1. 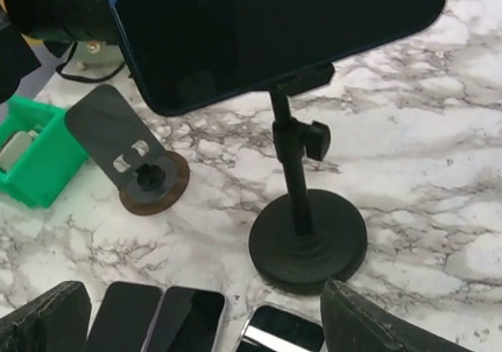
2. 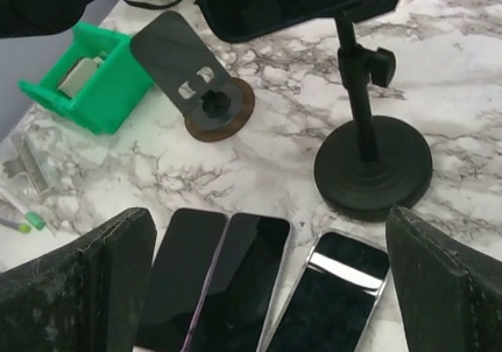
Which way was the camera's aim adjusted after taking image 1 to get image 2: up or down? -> Down.
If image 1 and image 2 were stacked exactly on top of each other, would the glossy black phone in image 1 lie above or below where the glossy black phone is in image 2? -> Below.
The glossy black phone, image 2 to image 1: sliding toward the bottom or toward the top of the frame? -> Toward the bottom.
